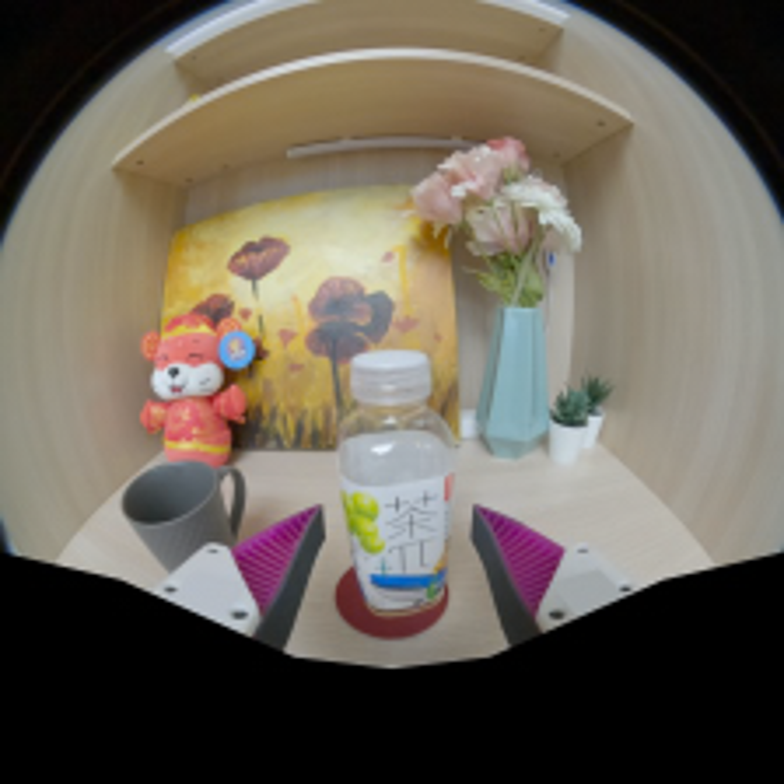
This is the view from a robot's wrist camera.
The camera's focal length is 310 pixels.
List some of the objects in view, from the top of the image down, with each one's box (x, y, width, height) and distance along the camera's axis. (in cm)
- pink and white flower: [486, 136, 42, 42]; 24.9 cm
- pink and white flower: [438, 144, 66, 56]; 25.9 cm
- pink and white flower: [413, 172, 49, 56]; 30.0 cm
- pink and white flower: [500, 175, 81, 77]; 26.7 cm
- yellow flower painting: [161, 186, 297, 262]; 40.8 cm
- pink and white flower: [466, 196, 66, 60]; 30.5 cm
- light blue vase: [476, 308, 74, 150]; 36.2 cm
- red plush toy: [140, 312, 112, 154]; 33.7 cm
- clear plastic bottle: [340, 350, 115, 262]; 14.1 cm
- small potted succulent: [581, 374, 31, 74]; 38.7 cm
- small potted succulent: [550, 388, 38, 78]; 36.6 cm
- gray mug: [122, 462, 123, 108]; 19.8 cm
- red round coaster: [336, 567, 112, 73]; 18.4 cm

